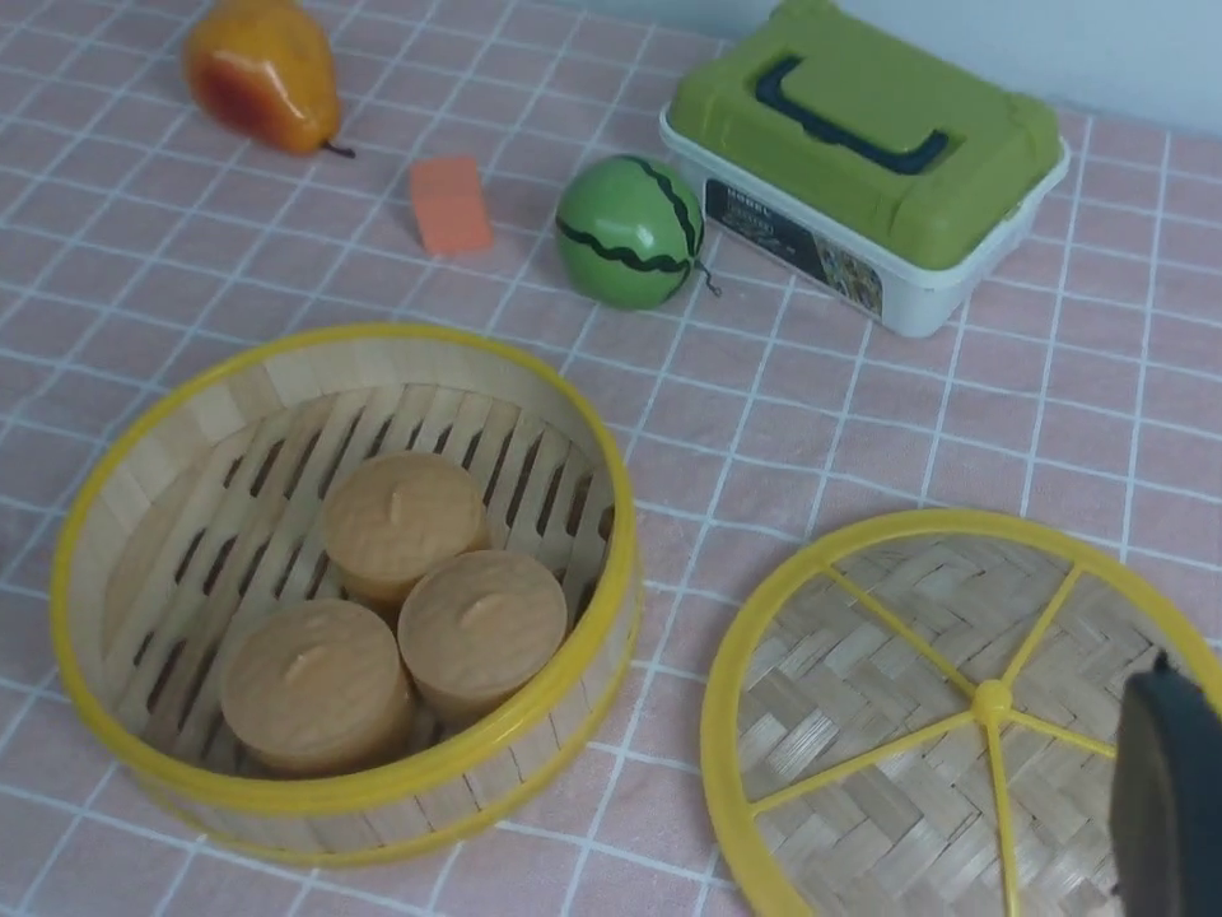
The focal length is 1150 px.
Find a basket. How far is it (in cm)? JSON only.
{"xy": [345, 796], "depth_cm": 36.3}
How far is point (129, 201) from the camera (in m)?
0.631
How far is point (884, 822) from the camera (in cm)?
41.3
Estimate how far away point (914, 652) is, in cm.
45.2
